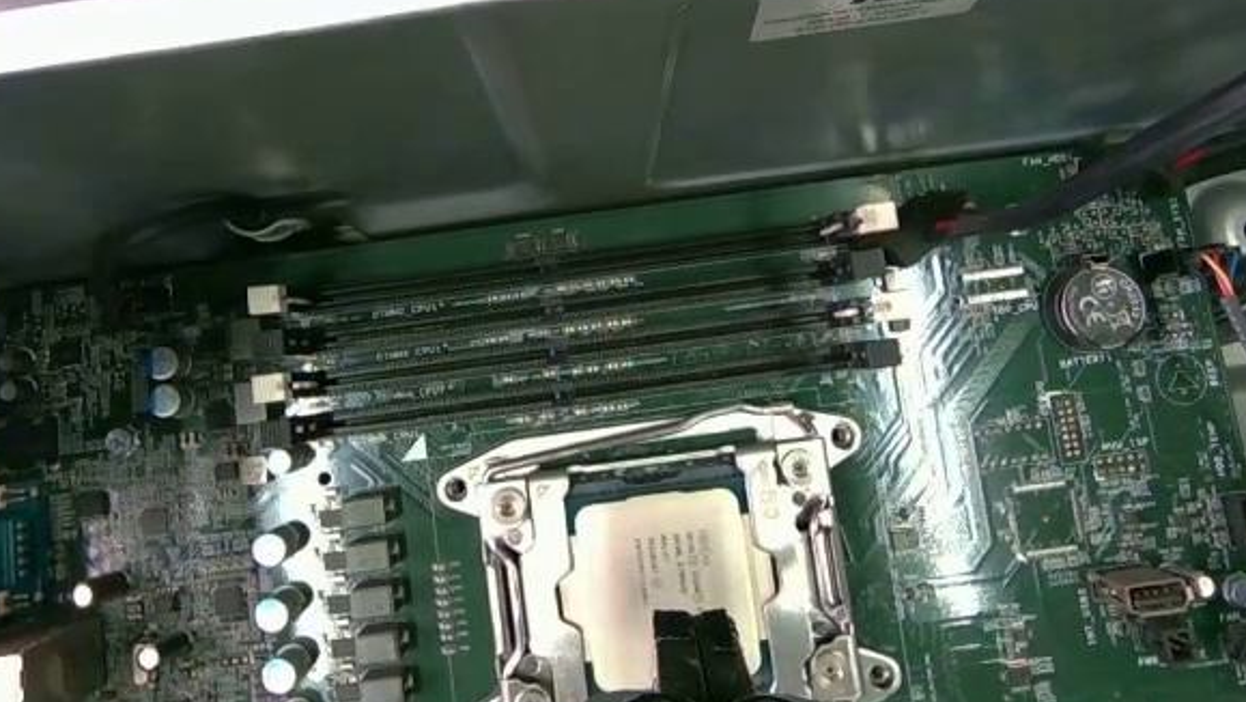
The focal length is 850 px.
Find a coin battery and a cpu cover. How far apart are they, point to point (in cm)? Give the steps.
Coin battery: pixel (1092, 300), depth ≈ 20.3 cm
Cpu cover: pixel (663, 563), depth ≈ 19.6 cm
Gap across the image ≈ 12.0 cm
Depth gap = 20.3 - 19.6 = 0.7 cm
Total distance = √(gap across the image² + depth gap²) = √(12.0² + 0.7²) = 12.0 cm
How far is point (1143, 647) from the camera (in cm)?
19.8
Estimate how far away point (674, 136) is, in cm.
16.6
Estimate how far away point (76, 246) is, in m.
0.185
